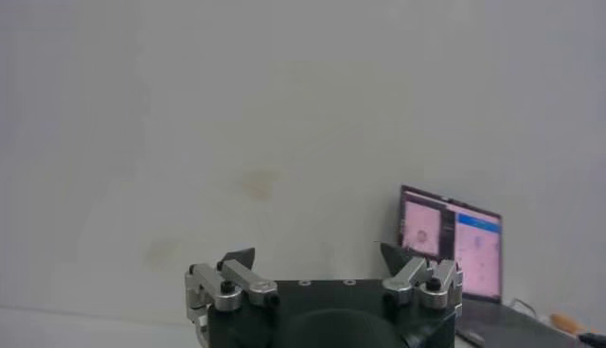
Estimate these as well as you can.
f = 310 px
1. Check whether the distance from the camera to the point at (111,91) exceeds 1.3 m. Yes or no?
No
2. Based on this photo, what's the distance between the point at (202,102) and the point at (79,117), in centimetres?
I get 23.1 cm.
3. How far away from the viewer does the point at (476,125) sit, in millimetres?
It's about 910 mm away.
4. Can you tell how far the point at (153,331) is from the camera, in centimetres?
The depth is 59.7 cm.
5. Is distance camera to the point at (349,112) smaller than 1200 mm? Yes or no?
Yes
